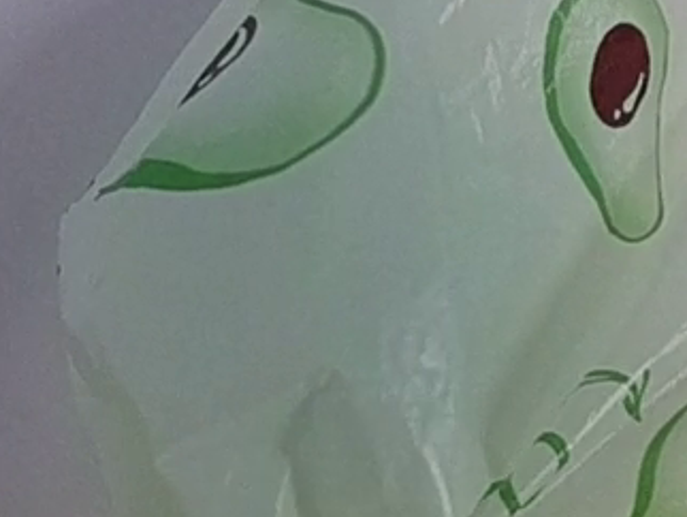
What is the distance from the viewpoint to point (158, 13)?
0.682ft

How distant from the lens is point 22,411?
154 mm

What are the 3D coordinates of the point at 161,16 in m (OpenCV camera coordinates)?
(-0.056, -0.073, 0.208)

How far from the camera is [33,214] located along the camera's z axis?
0.169 meters

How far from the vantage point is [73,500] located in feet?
0.503

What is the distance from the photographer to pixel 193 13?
21.5 centimetres

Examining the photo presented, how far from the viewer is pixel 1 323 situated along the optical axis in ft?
0.514

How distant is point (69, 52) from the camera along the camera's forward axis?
18.7 cm

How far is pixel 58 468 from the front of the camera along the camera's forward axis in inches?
6.06

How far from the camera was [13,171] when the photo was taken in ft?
0.556
